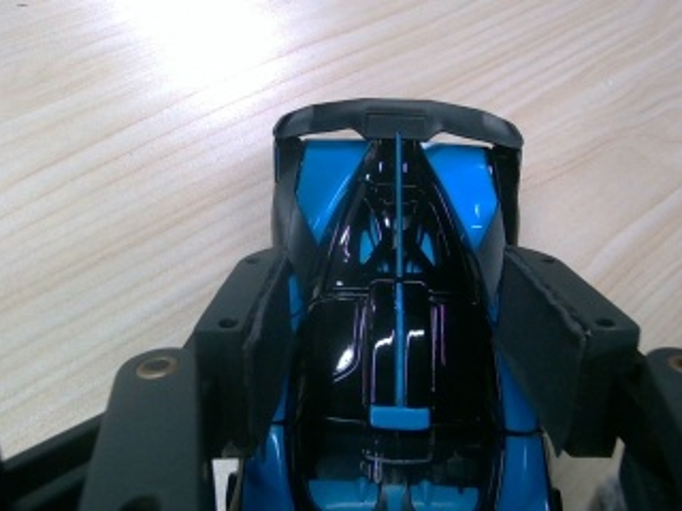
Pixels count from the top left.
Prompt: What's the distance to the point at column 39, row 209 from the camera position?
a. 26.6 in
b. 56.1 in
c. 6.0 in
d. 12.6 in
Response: c.

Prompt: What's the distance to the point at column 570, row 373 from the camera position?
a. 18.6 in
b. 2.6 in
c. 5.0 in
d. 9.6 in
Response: b.

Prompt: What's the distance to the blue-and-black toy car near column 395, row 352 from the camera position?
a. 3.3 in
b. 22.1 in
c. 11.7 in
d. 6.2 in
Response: a.

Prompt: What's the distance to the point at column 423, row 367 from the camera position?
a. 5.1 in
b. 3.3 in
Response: b.

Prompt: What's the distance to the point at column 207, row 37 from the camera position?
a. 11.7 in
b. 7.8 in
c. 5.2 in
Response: b.

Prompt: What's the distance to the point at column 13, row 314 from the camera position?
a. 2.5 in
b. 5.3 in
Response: b.

